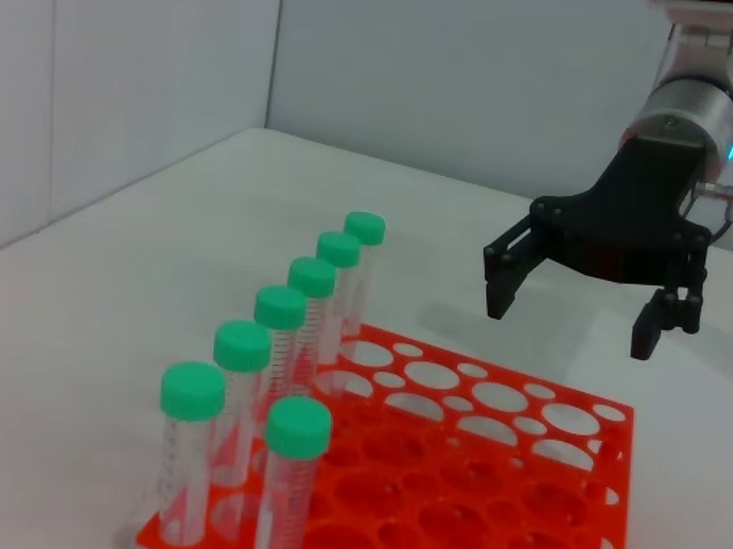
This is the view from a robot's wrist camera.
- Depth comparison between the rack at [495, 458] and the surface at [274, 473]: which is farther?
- The rack at [495, 458], it's more distant.
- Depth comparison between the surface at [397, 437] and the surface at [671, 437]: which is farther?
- The surface at [671, 437], it's more distant.
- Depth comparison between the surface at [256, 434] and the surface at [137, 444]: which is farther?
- The surface at [137, 444], it's more distant.
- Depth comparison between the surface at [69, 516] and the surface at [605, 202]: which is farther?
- The surface at [605, 202], it's more distant.
